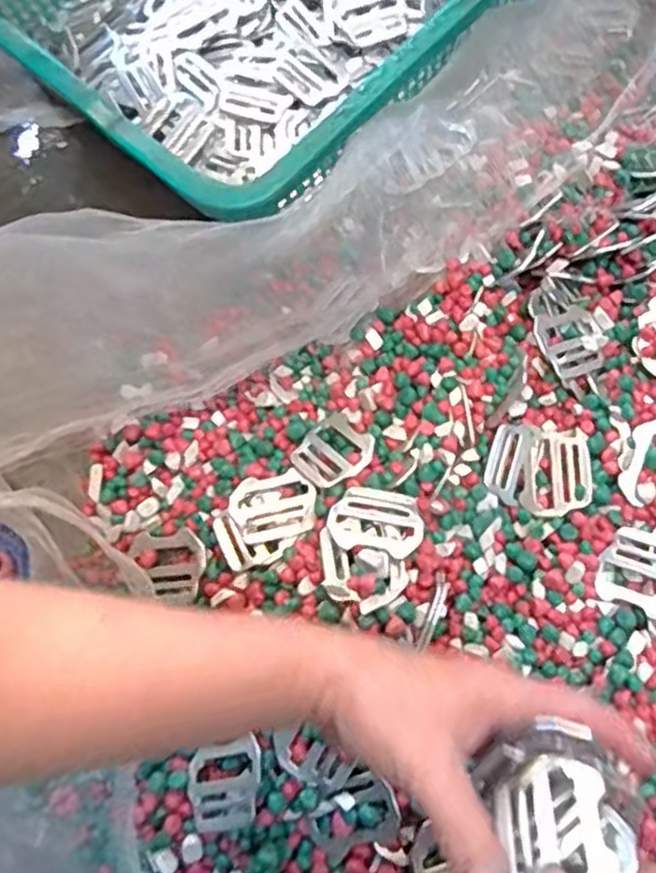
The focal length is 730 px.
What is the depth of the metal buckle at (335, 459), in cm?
48.6
